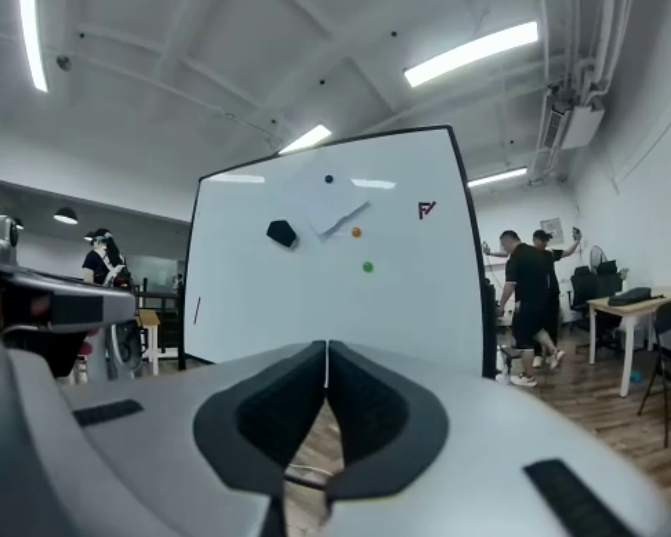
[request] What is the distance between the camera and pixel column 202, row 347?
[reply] 82.7 centimeters
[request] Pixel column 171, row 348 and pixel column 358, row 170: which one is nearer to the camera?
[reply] pixel column 358, row 170
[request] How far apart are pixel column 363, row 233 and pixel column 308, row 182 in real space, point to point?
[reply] 29.9 centimeters
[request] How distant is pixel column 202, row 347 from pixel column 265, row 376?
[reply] 99.1 centimeters
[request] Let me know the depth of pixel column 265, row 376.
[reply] 7.7 centimeters
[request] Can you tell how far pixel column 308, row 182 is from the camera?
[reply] 74.7 centimeters
